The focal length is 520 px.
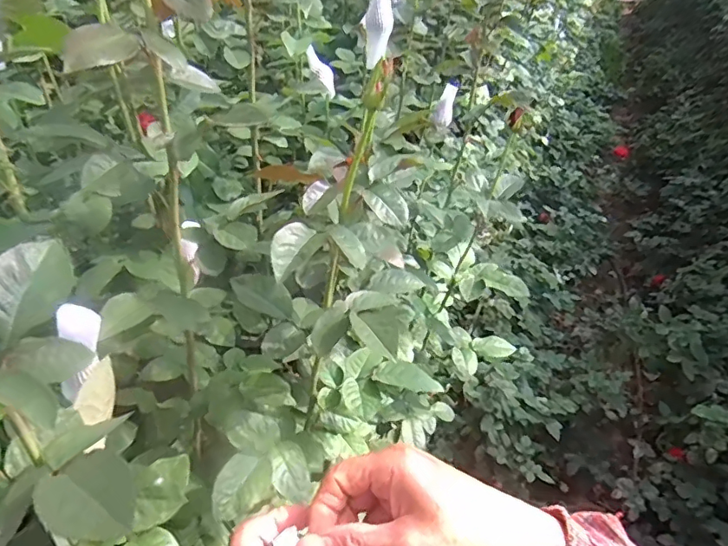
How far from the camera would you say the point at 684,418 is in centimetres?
145.5

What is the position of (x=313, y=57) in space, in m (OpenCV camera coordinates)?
(-0.072, -0.307, 0.747)

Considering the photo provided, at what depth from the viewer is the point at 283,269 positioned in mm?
299

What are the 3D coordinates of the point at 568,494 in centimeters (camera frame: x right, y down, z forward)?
(64.7, 69.8, 163.7)

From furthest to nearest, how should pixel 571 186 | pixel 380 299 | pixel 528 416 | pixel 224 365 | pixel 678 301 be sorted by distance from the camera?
pixel 571 186 > pixel 678 301 > pixel 528 416 > pixel 224 365 > pixel 380 299

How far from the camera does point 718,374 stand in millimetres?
1494

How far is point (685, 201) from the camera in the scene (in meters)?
2.248

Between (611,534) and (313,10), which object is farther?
(313,10)

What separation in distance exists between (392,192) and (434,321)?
35.4 centimetres

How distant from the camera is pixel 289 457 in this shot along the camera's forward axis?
1.414ft

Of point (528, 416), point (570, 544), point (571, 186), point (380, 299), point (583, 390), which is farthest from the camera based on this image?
point (571, 186)

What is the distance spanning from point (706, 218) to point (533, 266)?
3.040 feet

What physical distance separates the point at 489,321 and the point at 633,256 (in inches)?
48.48

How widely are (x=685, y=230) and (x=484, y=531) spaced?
2.345 metres

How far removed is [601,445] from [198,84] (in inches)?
64.83

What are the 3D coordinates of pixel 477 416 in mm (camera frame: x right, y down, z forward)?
(300, 380, 1380)

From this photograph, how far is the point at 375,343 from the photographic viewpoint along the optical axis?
33.4 cm

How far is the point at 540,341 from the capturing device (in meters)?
1.702

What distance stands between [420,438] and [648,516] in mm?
1024

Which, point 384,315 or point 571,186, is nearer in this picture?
point 384,315

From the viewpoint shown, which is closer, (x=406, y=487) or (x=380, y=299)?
(x=406, y=487)

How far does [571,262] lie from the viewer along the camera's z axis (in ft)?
6.995

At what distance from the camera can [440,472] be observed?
33.8 cm
